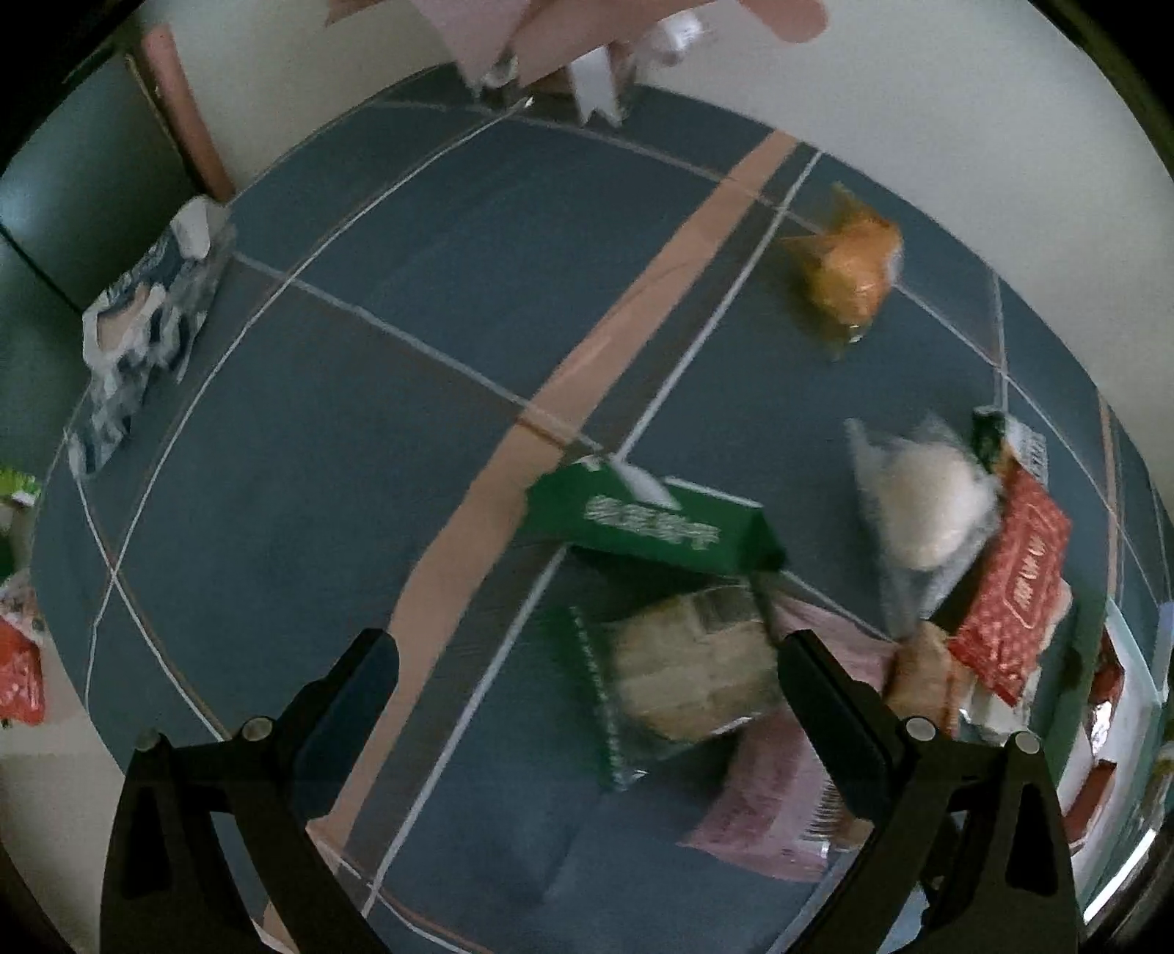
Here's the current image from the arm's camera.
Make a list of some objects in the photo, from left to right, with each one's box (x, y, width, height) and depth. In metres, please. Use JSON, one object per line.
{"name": "green paper packet", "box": [525, 456, 260, 121], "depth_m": 0.134}
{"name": "crumpled clear plastic wrapper", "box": [572, 584, 210, 206], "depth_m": 0.133}
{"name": "brown wrapped snack", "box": [786, 189, 117, 154], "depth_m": 0.171}
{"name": "crumpled clear plastic wrapper", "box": [847, 414, 152, 225], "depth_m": 0.137}
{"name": "white round wrapped snack", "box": [876, 442, 117, 129], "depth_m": 0.137}
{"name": "brown wrapped snack", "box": [884, 622, 85, 115], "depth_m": 0.120}

